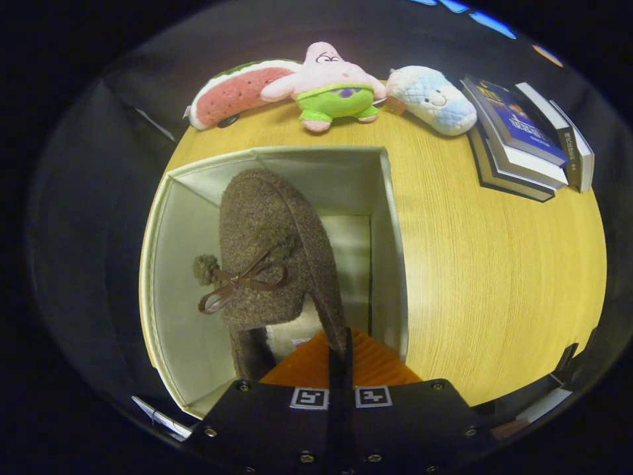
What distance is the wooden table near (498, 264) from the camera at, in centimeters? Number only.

24.0

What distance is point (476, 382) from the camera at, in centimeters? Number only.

19.4

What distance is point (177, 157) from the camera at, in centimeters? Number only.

41.5

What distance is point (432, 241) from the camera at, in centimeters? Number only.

26.9

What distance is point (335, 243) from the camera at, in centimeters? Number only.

28.2

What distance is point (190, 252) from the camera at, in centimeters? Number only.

18.7

